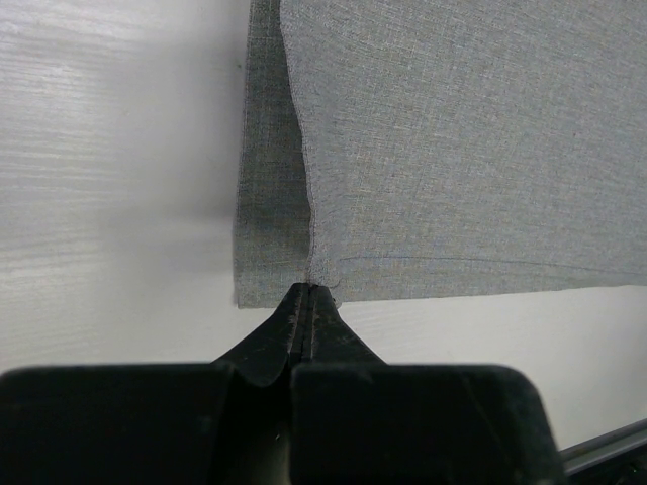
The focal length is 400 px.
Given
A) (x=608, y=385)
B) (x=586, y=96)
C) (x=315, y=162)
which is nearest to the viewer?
(x=315, y=162)

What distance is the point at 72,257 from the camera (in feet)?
0.55

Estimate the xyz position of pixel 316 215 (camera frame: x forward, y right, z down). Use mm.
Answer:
(202, -5, -17)

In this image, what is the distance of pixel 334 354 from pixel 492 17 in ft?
0.68

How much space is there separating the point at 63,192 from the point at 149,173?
34 mm

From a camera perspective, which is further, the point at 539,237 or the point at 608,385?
the point at 608,385

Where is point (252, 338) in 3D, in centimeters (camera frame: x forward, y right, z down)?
(9.2, -1.7, 2.1)

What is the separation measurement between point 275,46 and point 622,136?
0.821 feet

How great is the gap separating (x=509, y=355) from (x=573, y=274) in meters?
0.08

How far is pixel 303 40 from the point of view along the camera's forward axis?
6.77 inches

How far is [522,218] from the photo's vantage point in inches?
10.17

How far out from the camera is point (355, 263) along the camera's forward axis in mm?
222

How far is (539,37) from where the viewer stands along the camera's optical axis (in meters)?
0.22

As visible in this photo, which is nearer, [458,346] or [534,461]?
[534,461]

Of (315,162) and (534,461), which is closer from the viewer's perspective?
(534,461)

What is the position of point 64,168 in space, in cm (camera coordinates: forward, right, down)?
(15.7, -10.5, -3.2)

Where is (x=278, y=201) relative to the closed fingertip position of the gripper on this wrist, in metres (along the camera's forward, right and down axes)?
(0.044, -0.017, -0.039)

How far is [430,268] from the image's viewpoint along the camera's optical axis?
244 mm

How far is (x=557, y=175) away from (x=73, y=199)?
0.28 m

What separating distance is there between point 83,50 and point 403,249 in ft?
0.58

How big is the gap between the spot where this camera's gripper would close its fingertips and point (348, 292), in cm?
8.3

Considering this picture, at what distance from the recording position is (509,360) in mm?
318

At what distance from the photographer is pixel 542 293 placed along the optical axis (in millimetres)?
303

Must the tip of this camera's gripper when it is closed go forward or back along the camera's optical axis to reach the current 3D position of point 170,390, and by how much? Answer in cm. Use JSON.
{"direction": "back", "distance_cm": 11.7}

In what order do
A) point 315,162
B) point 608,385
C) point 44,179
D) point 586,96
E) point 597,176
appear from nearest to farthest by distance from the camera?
point 44,179
point 315,162
point 586,96
point 597,176
point 608,385

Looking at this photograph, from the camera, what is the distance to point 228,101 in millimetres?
173

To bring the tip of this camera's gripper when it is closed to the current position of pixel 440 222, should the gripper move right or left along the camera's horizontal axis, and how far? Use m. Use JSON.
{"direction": "right", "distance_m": 0.073}
